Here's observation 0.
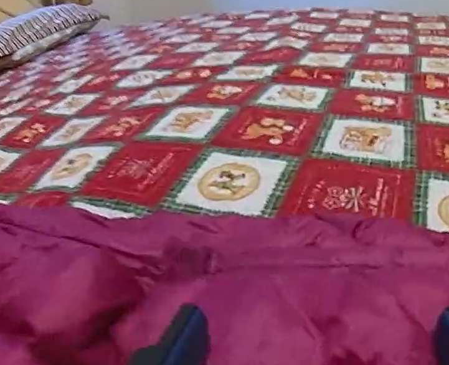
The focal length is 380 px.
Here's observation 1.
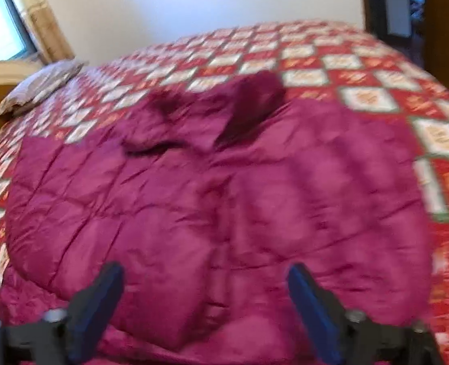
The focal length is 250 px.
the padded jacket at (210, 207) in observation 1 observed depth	0.189 meters
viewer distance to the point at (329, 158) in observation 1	0.174 meters
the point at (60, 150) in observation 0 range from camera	0.433 meters
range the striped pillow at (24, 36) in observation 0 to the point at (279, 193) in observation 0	1.286 meters
